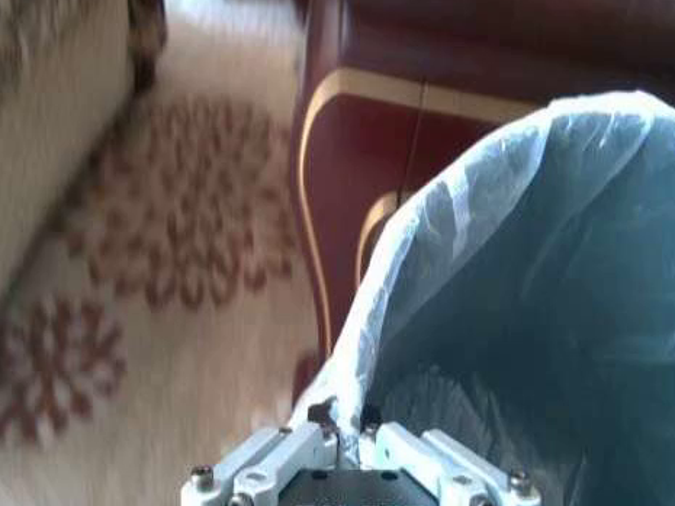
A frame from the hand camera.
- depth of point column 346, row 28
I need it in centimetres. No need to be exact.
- 42 centimetres
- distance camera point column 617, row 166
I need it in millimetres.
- 244 millimetres
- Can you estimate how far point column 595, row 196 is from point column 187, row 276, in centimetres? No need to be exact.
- 74 centimetres
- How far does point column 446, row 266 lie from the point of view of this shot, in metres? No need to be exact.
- 0.23 metres
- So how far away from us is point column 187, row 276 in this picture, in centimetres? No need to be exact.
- 87 centimetres
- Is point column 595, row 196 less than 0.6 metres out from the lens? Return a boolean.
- true
